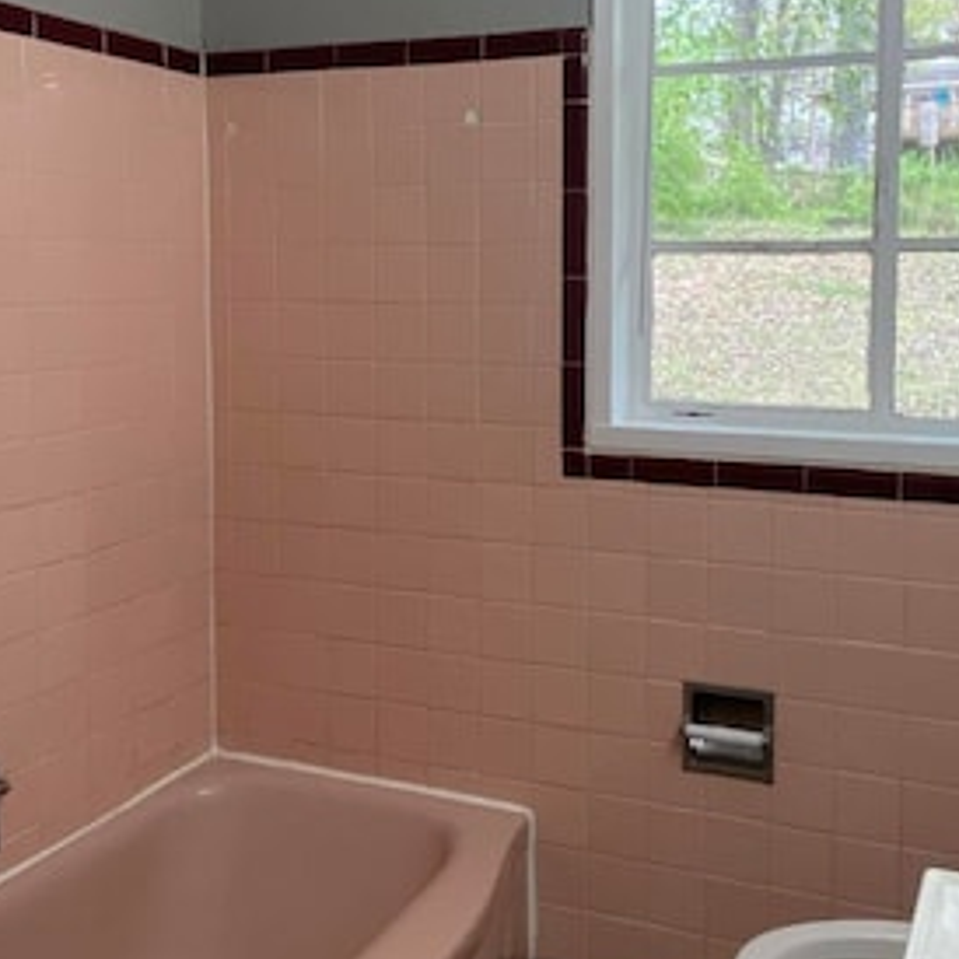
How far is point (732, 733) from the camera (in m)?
2.031
